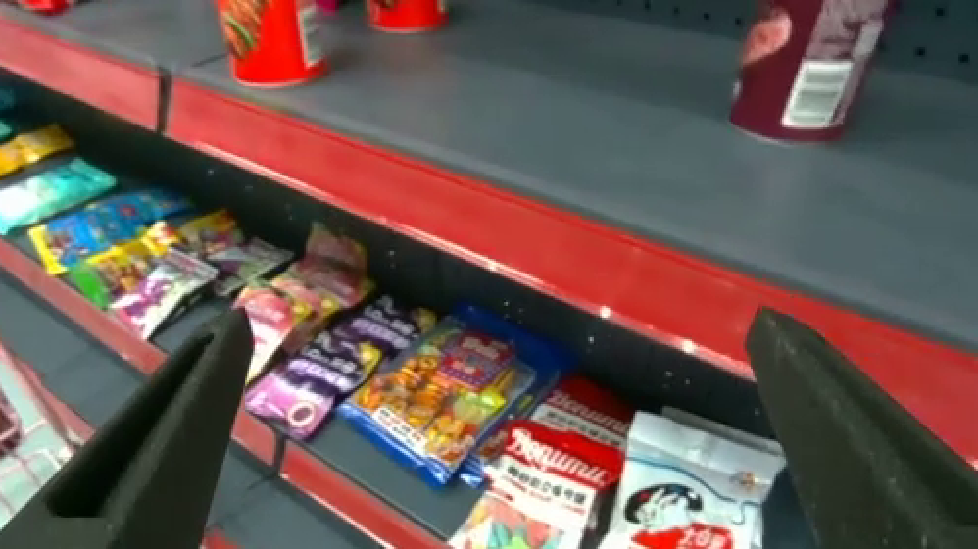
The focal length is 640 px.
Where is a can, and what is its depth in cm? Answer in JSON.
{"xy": [812, 40], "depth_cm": 31.5}
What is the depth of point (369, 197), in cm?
35.8
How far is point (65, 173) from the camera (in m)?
1.13
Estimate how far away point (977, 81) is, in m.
0.43
